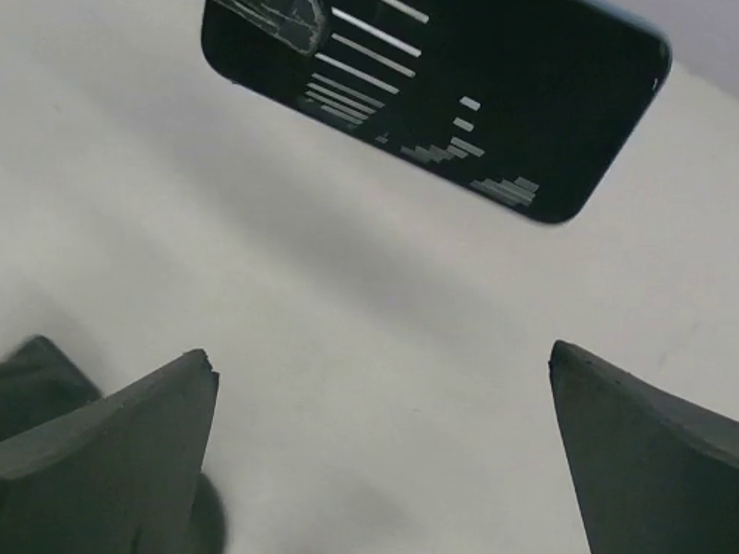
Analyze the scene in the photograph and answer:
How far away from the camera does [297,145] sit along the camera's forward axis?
0.494 metres

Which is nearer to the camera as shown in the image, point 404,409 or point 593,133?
point 593,133

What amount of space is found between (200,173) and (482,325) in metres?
0.258

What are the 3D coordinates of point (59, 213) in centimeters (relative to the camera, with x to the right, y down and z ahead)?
(-24.0, -4.9, 45.3)

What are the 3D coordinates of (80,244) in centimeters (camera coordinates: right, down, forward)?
(-22.0, -2.5, 44.5)

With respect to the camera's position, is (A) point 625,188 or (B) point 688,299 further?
(A) point 625,188

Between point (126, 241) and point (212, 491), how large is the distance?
201 millimetres

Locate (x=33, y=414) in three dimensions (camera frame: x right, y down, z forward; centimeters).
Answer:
(-20.4, 8.3, 35.1)

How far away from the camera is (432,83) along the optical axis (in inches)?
7.62

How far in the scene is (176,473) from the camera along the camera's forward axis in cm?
12.2

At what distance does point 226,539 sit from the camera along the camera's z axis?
1.211 feet

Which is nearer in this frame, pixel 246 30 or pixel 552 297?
pixel 246 30

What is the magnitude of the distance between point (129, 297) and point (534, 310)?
30.8 centimetres

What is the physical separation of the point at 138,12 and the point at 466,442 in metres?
0.476

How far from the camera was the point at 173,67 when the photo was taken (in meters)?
0.516

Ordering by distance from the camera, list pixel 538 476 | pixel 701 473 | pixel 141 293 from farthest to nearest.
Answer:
pixel 141 293
pixel 538 476
pixel 701 473

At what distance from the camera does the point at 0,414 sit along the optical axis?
332mm

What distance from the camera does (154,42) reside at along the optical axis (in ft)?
1.725

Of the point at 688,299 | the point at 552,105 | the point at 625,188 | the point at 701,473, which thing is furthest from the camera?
the point at 625,188

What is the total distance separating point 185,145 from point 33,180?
4.73 inches

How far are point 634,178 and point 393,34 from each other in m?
0.389

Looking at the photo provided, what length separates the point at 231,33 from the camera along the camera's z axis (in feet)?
0.670

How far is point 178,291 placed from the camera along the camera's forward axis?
43.5cm
